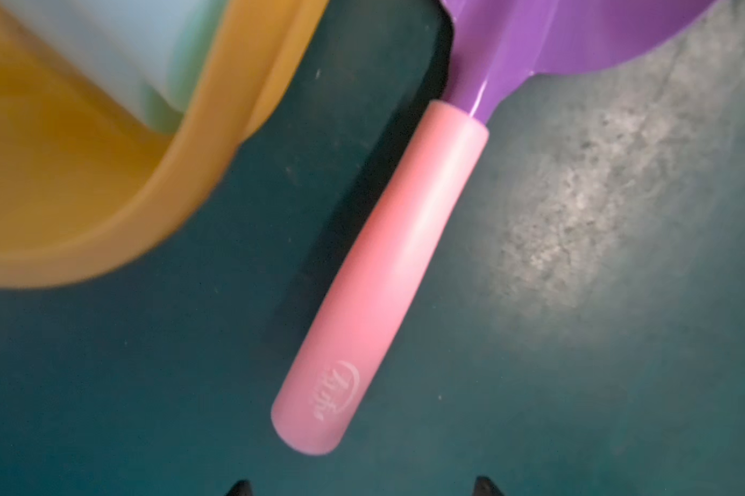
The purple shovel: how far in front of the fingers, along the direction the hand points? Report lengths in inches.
1.4 in.
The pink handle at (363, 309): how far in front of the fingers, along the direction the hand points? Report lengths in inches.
0.7 in.
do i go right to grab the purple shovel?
Yes.
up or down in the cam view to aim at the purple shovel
Up.
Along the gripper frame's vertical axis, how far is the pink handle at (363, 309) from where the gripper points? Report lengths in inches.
Up by 1.4 in.
